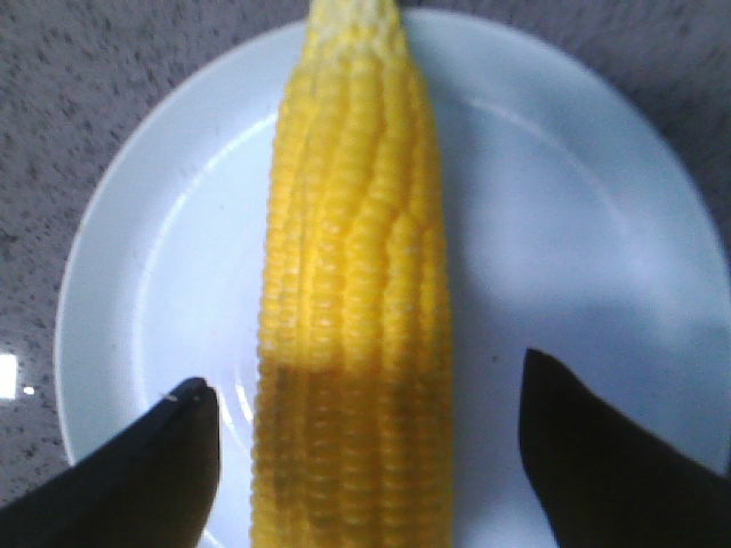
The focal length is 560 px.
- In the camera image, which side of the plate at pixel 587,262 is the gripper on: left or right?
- Left
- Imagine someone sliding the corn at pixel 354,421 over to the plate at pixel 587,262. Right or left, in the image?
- Right
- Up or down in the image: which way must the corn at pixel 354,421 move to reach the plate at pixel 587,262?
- Up
